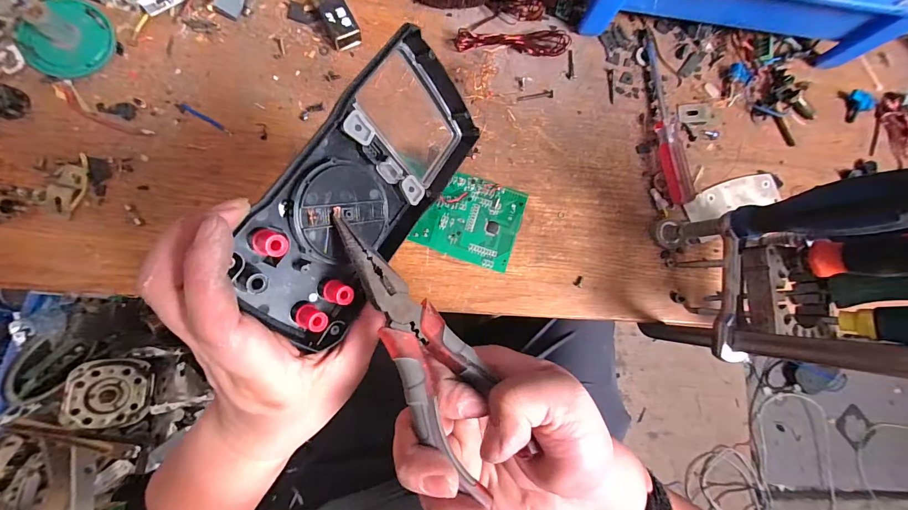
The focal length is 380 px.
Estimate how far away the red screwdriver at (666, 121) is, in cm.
36.3
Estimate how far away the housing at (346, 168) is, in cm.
21.7
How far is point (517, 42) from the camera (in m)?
0.350
